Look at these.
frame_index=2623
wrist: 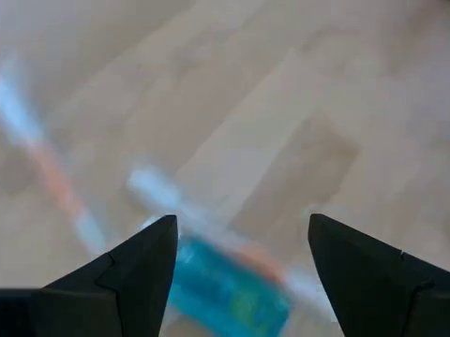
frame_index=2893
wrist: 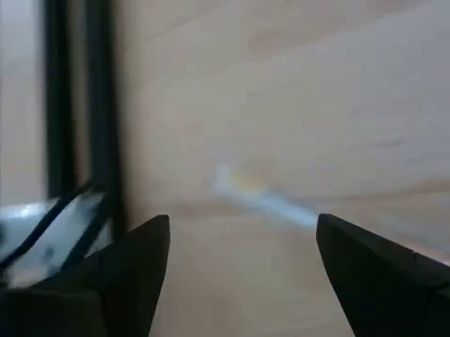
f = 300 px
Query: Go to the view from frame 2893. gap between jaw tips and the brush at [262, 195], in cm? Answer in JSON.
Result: {"answer_cm": 9.2}
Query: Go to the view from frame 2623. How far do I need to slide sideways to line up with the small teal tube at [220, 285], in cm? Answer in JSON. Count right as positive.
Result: {"right_cm": -0.6}
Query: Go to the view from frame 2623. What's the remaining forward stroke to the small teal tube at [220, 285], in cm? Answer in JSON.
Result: {"answer_cm": 4.8}
